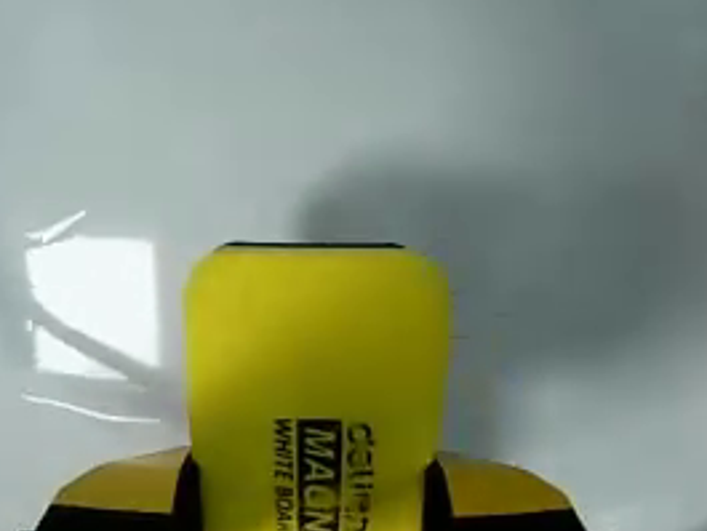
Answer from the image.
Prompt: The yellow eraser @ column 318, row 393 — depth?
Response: Approx. 9.5 cm.

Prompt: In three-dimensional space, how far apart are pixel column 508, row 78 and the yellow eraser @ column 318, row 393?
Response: Approx. 10.6 cm.

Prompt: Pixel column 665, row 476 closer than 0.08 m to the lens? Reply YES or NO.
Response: NO.

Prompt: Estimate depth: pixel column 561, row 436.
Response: Approx. 17.0 cm.

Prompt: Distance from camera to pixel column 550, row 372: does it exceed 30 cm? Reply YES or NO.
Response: NO.

